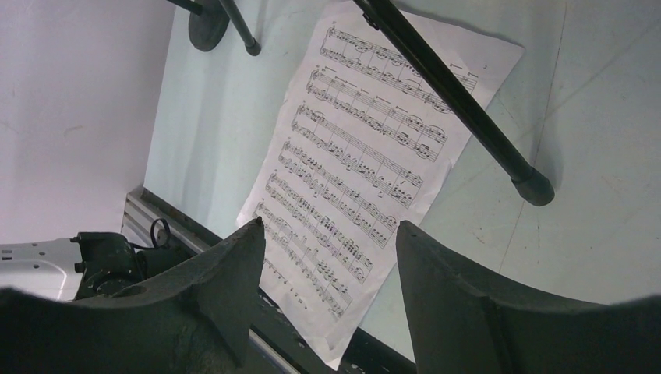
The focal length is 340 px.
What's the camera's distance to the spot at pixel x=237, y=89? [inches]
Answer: Approx. 18.8 in
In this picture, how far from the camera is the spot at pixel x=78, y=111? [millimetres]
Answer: Approx. 637 mm
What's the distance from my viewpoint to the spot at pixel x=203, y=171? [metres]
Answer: Approx. 0.522 m
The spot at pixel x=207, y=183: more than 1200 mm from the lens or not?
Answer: No
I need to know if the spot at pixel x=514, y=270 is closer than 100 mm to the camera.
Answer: No
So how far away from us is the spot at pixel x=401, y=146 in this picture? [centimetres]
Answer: Approx. 29.5 cm
